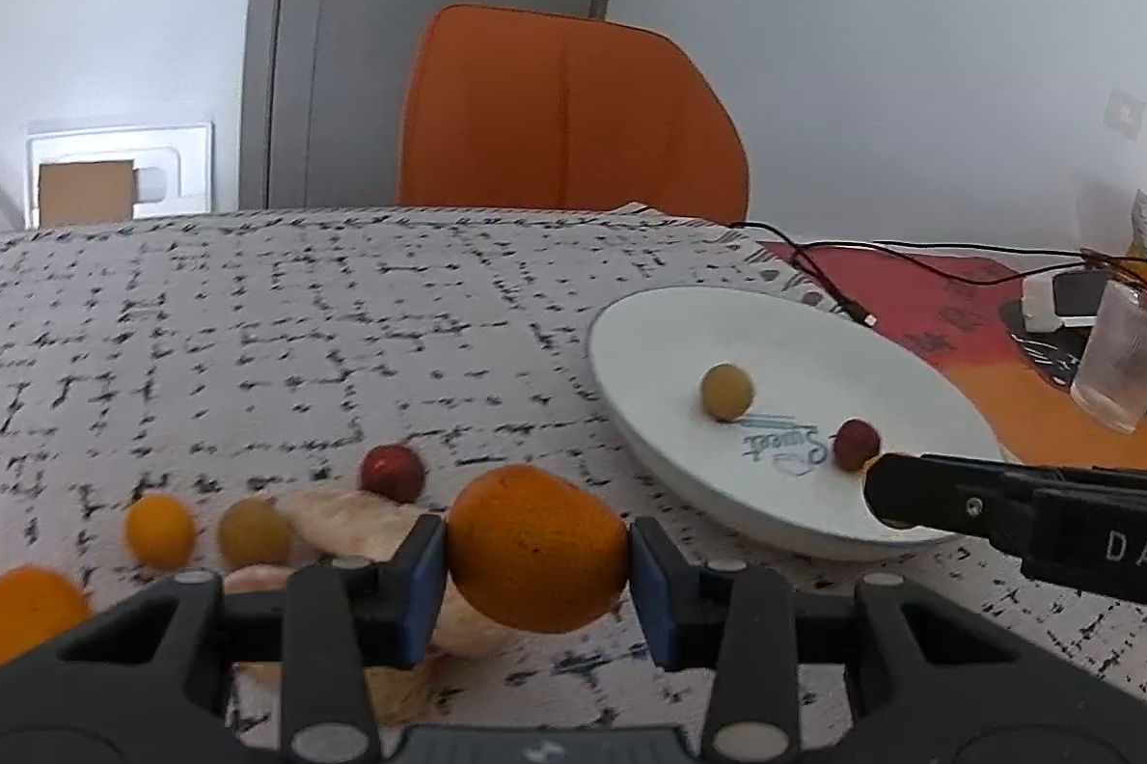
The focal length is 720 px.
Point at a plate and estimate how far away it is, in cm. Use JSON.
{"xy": [646, 337], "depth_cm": 35.2}
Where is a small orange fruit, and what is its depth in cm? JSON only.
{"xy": [161, 532], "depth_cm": 20.3}
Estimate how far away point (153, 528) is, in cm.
20.3
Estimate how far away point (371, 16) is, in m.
1.503
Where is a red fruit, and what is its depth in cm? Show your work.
Pixel: (393, 474)
Edges: (363, 459), (425, 481)
Size in pixels = √((425 − 363)² + (481 − 459)²) = 66 px
Actual size ≈ 2.3 cm
Depth = focal length × actual size / size in pixels = 720 × 2.3 / 66 = 25.1 cm
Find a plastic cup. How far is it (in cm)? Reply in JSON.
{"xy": [1129, 356], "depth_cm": 41.2}
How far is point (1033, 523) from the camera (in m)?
0.123
